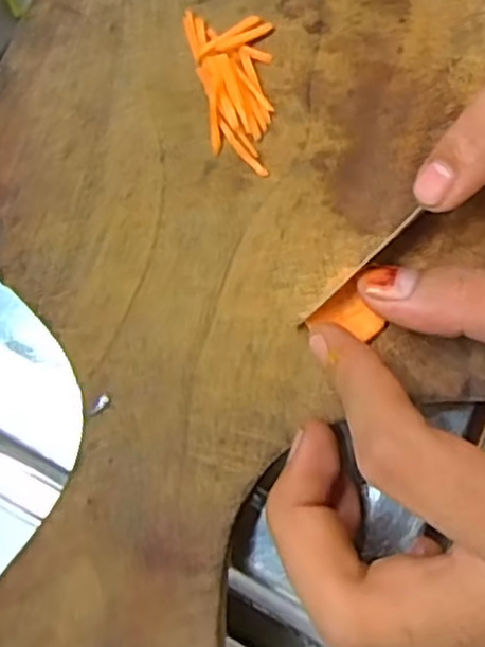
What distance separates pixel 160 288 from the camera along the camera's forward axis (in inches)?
8.53

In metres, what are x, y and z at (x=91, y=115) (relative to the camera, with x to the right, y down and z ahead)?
(-0.049, -0.069, 0.226)

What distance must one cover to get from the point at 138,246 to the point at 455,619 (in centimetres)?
13.1

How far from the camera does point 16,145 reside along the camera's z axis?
22.8 centimetres

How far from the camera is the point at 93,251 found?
0.220 metres

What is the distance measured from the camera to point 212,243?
0.216 metres

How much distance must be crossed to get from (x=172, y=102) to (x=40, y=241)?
60 millimetres

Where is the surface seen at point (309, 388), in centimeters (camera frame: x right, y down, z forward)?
(2.0, 1.7, 20.7)

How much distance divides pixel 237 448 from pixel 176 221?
0.228ft

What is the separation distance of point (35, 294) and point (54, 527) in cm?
6.6

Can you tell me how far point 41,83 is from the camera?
0.230m

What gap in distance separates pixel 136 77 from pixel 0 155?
4.9 centimetres

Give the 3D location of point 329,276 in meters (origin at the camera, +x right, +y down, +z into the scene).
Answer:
(0.027, -0.015, 0.209)

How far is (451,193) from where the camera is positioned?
6.91 inches

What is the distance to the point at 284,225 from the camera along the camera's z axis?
21.3 centimetres

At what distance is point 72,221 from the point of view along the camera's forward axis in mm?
223

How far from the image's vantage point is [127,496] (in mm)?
212

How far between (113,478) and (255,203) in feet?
0.288
